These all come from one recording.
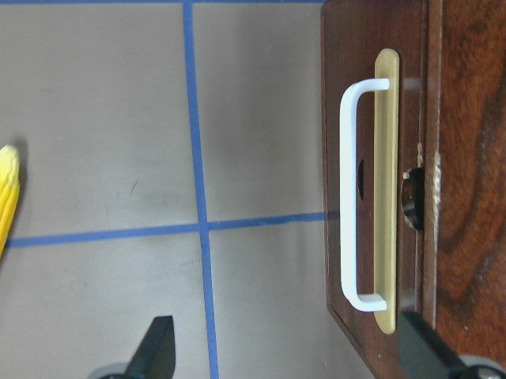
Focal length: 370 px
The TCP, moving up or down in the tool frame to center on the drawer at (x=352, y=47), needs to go 6.4 inches up.
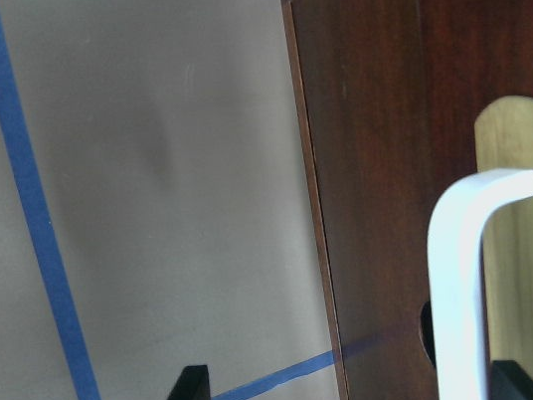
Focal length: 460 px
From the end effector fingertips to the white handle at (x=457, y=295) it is 2.1 inches.
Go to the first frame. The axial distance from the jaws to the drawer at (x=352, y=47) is 6.9 inches.
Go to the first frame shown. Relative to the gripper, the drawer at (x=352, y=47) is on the right.
